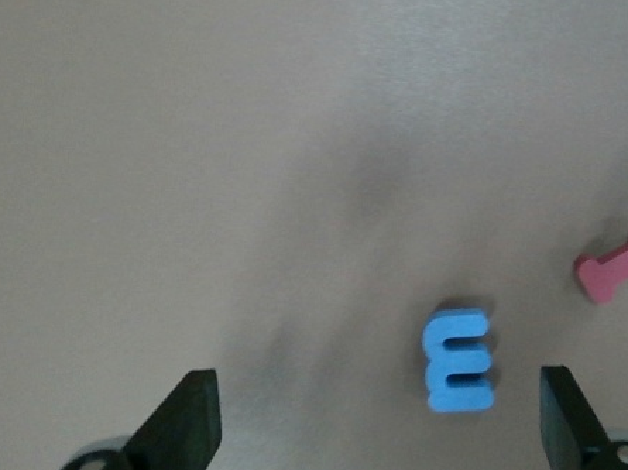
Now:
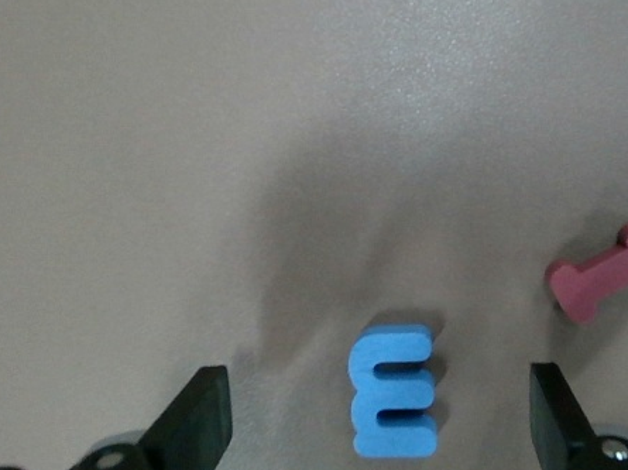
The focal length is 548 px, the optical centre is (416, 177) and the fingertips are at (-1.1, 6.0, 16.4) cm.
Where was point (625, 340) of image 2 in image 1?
out of view
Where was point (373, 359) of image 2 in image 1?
[442, 335]
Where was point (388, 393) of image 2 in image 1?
[455, 361]
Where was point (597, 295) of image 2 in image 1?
[615, 281]
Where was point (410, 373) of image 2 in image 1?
[471, 345]
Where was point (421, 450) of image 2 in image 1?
[481, 405]
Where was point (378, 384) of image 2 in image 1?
[447, 355]
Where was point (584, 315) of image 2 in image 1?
[605, 297]
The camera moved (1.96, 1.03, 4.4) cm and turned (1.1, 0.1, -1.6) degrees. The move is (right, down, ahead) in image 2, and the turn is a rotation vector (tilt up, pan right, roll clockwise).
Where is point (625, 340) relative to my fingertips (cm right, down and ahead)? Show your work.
In image 1: out of view, so can't triangulate
Depth by eye ≈ 15.7 cm
Right of the camera = (x - centre x) * depth / focal length = (625 - 416) * 15.7 / 548 = 6.0 cm
Down from the camera = (y - centre y) * depth / focal length = (340 - 177) * 15.7 / 548 = 4.7 cm
From the fingertips = (right, down, depth) - fingertips = (6.0, 4.7, 15.7) - (-1.1, 6.0, 16.4) = (7.1, -1.3, -0.7) cm
Would the fingertips close on that exact spot? no
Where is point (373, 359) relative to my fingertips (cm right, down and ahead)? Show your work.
In image 1: (442, 335)
Lens distortion: small
With the camera's turn undone = (442, 335) rotated by (-1.1, -0.1, 1.6) degrees = (437, 347)
Shift in x = 437 - 373 = 64 px
Pixels from centre = 437 - 416 = 21 px
Depth = (focal length * move right - pixels from centre * move ahead) / shift = (548 * 1.96 - 21 * 4.4) / 64 = (1074.08 - 92.4) / 64 = 981.68 / 64 = 15.3 cm
Right of the camera = (x - centre x) * depth / focal length = (373 - 416) * 15.3 / 548 = -1.2 cm
Down from the camera = (y - centre y) * depth / focal length = (359 - 177) * 15.3 / 548 = 5.1 cm
From the fingertips = (right, down, depth) - fingertips = (-1.2, 5.1, 15.3) - (-1.1, 6.0, 16.4) = (-0.1, -0.9, -1.1) cm
Would the fingertips close on that exact spot? yes
